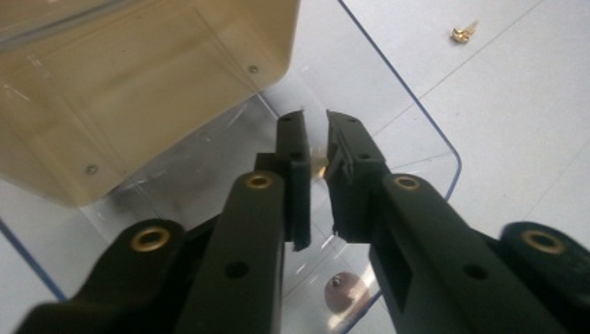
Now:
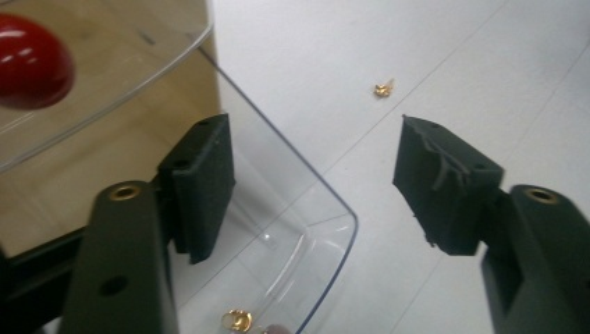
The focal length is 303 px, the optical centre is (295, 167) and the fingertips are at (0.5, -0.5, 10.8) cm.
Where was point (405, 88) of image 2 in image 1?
[487, 35]
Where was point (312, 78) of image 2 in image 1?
[381, 15]
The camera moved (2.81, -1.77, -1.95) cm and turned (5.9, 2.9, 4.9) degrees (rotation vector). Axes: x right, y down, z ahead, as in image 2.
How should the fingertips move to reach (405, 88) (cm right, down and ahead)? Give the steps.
In image 1: (487, 35)
Lens distortion: small
With the camera's turn undone = (487, 35) rotated by (-5.9, -2.9, -4.9) degrees = (449, 60)
Shift in x = 449 - 405 = 44 px
Pixels from centre = 449 - 295 = 154 px
Depth = (focal length * move right - pixels from centre * move ahead) / shift = (303 * 2.81 - 154 * (-1.95)) / 44 = (851.43 - (-300.3)) / 44 = 1151.73 / 44 = 26.2 cm
Right of the camera = (x - centre x) * depth / focal length = (405 - 295) * 26.2 / 303 = 9.5 cm
Down from the camera = (y - centre y) * depth / focal length = (88 - 167) * 26.2 / 303 = -6.8 cm
Offset = (right, down, depth) - fingertips = (9.5, -6.8, 26.2) - (0.5, -0.5, 10.8) = (9.0, -6.3, 15.4) cm
Is that point where the fingertips would close? no
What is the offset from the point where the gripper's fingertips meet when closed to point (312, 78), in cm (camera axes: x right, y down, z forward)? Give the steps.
In image 1: (381, 15)
Lens distortion: small
With the camera's turn undone = (381, 15) rotated by (-5.9, -2.9, -4.9) degrees = (350, 48)
Shift in x = 350 - 312 = 38 px
Pixels from centre = 350 - 295 = 55 px
Depth = (focal length * move right - pixels from centre * move ahead) / shift = (303 * 2.81 - 55 * (-1.95)) / 38 = (851.43 - (-107.25)) / 38 = 958.68 / 38 = 25.2 cm
Right of the camera = (x - centre x) * depth / focal length = (312 - 295) * 25.2 / 303 = 1.4 cm
Down from the camera = (y - centre y) * depth / focal length = (78 - 167) * 25.2 / 303 = -7.4 cm
Offset = (right, down, depth) - fingertips = (1.4, -7.4, 25.2) - (0.5, -0.5, 10.8) = (0.9, -6.9, 14.4) cm
Is that point where the fingertips would close? no
